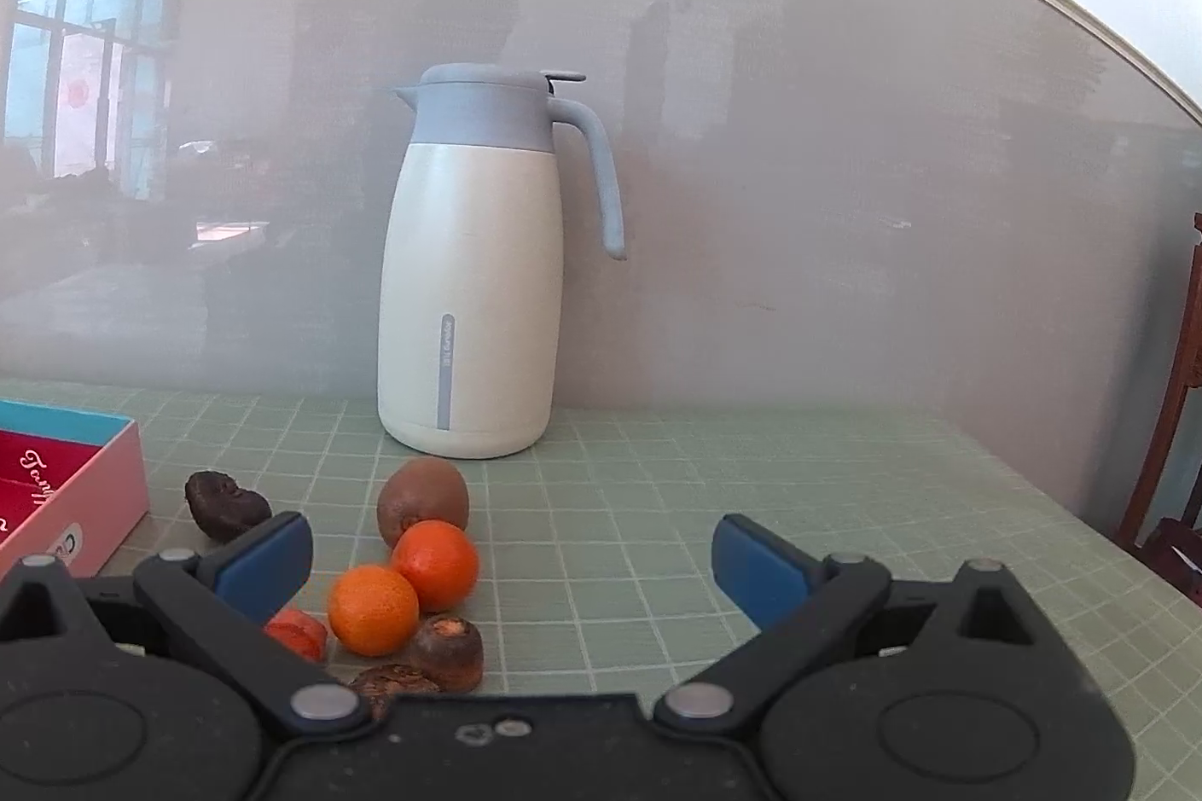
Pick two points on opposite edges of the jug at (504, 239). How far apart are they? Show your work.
Physical size ≈ 25.4 cm
Endpoints: (487, 457), (518, 70)
Size in pixels = √((518 − 487)² + (457 − 70)²) = 388 px
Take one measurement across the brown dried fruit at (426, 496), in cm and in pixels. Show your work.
Physical size ≈ 4.6 cm
Endpoints: (377, 509), (466, 486)
Size in pixels = √((466 − 377)² + (509 − 486)²) = 92 px
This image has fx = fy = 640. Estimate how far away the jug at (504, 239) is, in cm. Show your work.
Distance = focal length × physical size / size in pixels = 640 × 25.4 / 388 = 41.9 cm
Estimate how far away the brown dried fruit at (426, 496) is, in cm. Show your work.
Distance = focal length × physical size / size in pixels = 640 × 4.6 / 92 = 32.0 cm
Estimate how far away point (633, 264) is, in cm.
52.0
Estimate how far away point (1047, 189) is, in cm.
52.7
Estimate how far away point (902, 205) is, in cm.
52.3
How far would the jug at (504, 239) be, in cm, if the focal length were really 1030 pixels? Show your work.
Distance = focal length × physical size / size in pixels = 1030 × 25.4 / 388 = 67.4 cm
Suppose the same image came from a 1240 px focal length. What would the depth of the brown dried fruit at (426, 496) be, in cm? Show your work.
Distance = focal length × physical size / size in pixels = 1240 × 4.6 / 92 = 62.0 cm
